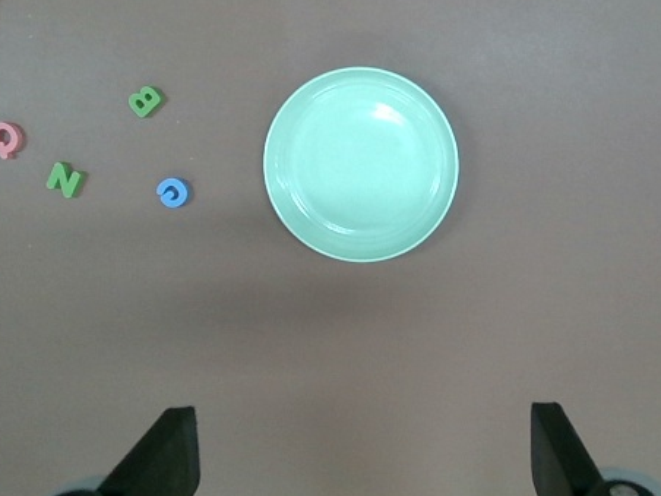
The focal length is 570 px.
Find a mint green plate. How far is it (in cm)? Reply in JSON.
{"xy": [361, 148], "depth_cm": 59.5}
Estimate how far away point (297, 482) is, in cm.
66.0
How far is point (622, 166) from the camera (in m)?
0.592
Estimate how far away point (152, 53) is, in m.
0.588
